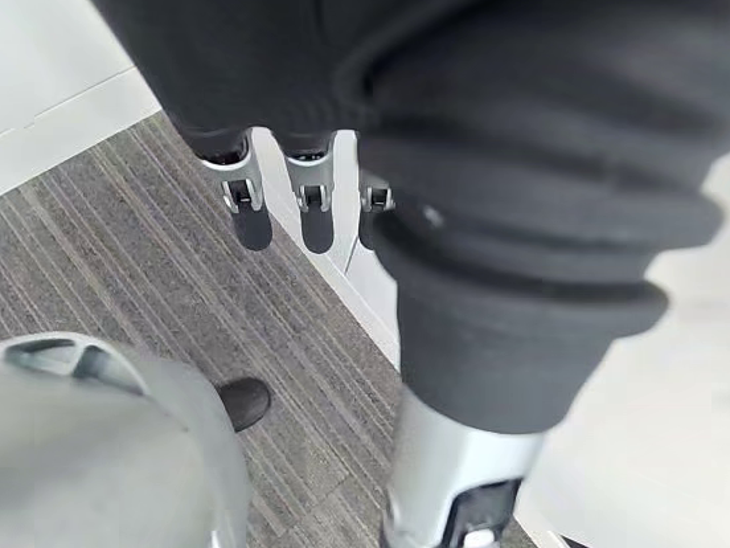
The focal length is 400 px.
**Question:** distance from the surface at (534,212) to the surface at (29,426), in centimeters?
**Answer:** 21.2

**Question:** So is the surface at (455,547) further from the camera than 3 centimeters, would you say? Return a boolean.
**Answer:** true

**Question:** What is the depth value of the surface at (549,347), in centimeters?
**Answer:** 5.4

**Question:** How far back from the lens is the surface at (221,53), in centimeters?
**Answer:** 7.2

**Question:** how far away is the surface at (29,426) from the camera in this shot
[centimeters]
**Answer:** 16.9

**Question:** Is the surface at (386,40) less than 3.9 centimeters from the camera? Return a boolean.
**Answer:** false

